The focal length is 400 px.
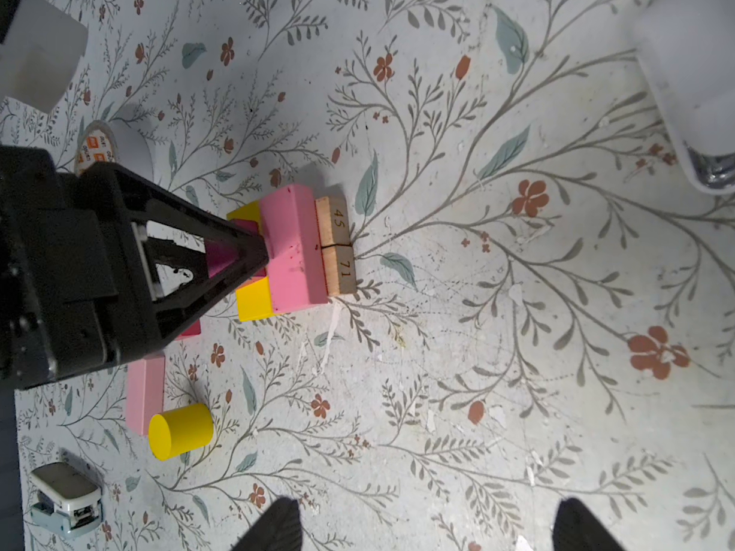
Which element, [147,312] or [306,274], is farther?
[306,274]

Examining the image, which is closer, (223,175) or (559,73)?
(559,73)

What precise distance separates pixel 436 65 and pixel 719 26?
0.401ft

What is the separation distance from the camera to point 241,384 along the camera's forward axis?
29.5cm

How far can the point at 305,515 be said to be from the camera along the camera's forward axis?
0.253 m

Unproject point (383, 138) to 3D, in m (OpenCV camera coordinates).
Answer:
(0.010, -0.068, 0.218)

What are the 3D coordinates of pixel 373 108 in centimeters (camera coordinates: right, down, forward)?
(0.5, -8.4, 22.2)

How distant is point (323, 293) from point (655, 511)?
0.172m

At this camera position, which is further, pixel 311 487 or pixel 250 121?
pixel 250 121

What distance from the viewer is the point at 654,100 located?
0.137m

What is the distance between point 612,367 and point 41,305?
0.189m

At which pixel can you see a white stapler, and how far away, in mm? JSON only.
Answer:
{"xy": [715, 96], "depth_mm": 91}

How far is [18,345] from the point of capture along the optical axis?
146mm

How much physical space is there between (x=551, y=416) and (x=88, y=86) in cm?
50.6

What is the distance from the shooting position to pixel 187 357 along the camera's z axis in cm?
33.7

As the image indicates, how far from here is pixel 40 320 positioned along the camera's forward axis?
0.131 meters

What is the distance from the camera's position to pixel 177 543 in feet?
1.138

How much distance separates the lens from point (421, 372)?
201 mm
